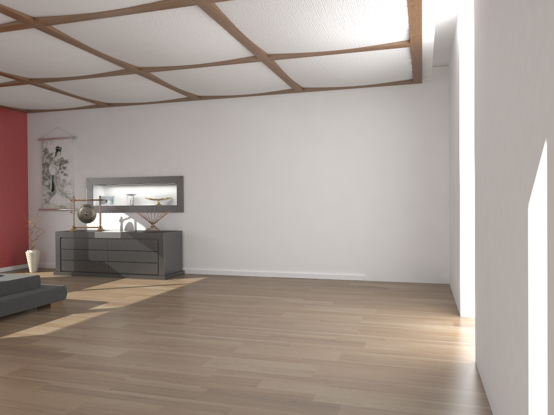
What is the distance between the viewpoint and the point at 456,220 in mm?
4513

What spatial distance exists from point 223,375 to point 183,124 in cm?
462

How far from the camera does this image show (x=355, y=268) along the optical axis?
6032 millimetres

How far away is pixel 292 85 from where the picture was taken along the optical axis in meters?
5.65

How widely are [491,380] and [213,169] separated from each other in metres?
4.91

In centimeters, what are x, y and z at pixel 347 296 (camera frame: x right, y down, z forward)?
(73, 93, 497)

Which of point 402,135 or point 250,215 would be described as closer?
point 402,135

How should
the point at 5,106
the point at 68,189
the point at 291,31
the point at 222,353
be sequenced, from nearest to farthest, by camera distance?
the point at 222,353, the point at 291,31, the point at 5,106, the point at 68,189

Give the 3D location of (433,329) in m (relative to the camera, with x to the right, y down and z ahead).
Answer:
(1.20, 0.94, 3.68)

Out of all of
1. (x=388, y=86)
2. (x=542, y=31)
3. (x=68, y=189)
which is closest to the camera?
(x=542, y=31)

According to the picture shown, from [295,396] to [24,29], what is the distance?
3481 millimetres

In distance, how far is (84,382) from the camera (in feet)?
8.63

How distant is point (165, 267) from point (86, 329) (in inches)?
98.2

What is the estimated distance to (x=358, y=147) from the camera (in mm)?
6005

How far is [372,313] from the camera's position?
13.9ft

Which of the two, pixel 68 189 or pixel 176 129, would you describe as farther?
pixel 68 189

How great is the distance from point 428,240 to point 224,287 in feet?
8.22

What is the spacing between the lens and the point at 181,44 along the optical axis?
13.3 feet

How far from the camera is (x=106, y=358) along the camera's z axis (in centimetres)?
304

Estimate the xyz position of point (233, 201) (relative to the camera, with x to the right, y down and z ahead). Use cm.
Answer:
(-59, -8, 650)

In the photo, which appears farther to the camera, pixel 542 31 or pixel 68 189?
pixel 68 189

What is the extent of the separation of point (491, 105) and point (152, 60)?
10.9 ft

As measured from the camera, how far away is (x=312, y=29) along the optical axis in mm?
3702
